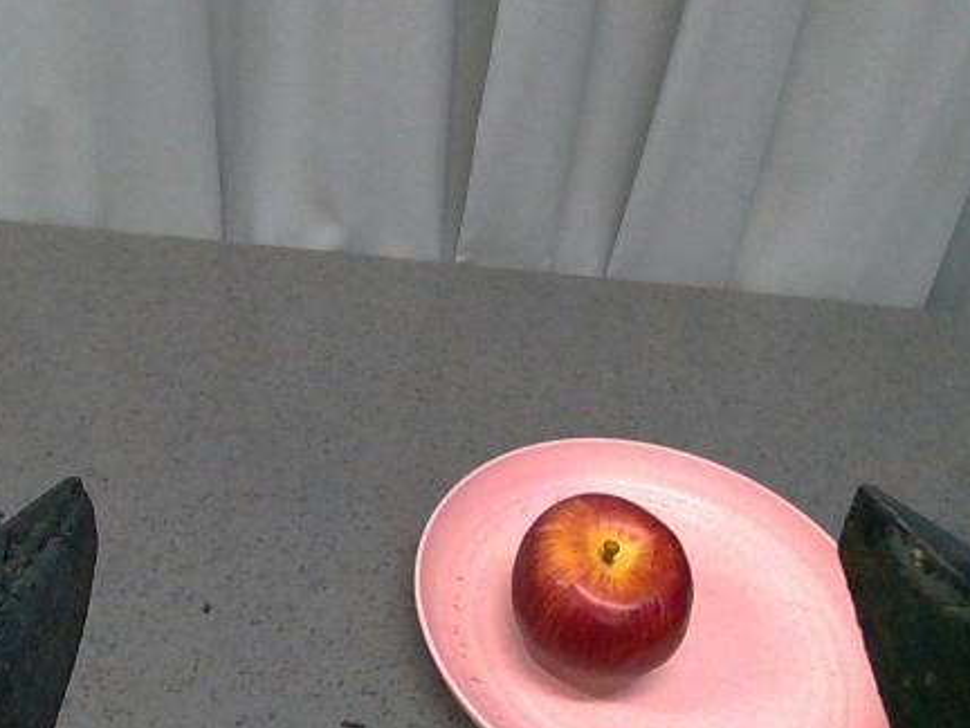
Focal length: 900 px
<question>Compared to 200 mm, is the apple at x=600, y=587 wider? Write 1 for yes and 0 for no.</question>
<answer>0</answer>
